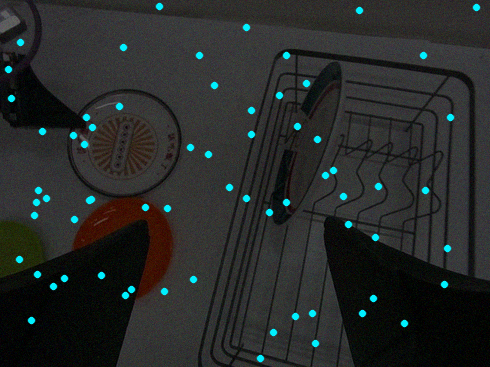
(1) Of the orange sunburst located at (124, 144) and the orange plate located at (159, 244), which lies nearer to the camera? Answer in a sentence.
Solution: For the orange sunburst located at (124, 144) versus the orange plate located at (159, 244), closer to the camera is the orange plate.
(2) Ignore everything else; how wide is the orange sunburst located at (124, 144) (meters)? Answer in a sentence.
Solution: The estimated width of the orange sunburst located at (124, 144) is 0.114 m.
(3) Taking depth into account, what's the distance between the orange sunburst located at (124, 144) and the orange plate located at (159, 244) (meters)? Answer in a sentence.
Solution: Measured in 3D, the distance from the orange sunburst located at (124, 144) to the orange plate located at (159, 244) is 0.186 m.
